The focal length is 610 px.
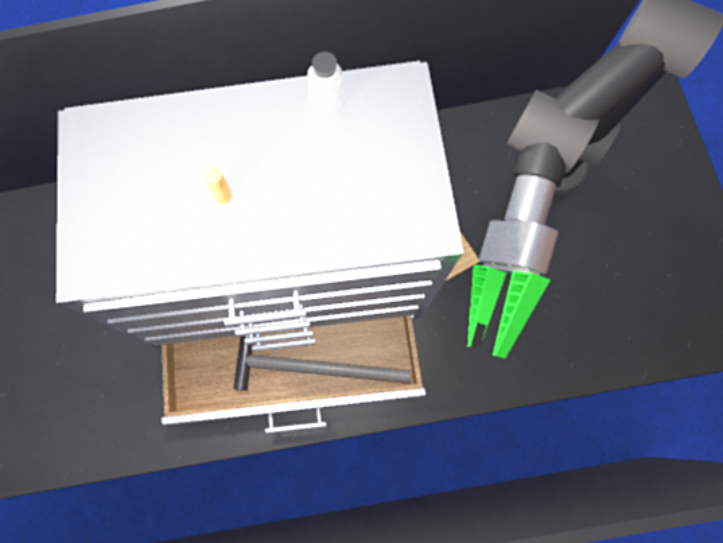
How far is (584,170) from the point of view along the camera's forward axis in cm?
126.1

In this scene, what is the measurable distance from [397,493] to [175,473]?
658 mm

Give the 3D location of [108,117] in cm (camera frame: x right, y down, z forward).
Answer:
(-35.3, -21.4, 82.0)

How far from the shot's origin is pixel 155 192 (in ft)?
2.605

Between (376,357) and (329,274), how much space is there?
16.32 inches

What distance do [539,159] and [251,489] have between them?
1365 millimetres

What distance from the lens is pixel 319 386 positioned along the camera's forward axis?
115.2cm

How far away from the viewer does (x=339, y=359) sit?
1.166 m

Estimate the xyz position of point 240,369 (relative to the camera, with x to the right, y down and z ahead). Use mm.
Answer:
(-226, 183, 1129)

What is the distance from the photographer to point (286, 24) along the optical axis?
1.246m

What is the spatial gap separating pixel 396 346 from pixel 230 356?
1.034ft

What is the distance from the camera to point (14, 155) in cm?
148.9

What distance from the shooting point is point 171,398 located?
111.0 centimetres

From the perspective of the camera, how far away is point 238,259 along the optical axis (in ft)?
2.538

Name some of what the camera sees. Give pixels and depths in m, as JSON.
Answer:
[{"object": "hammer", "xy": [308, 367], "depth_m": 1.135}, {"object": "cylinder", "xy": [216, 183], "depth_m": 0.724}, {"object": "bottle", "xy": [325, 84], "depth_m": 0.763}]
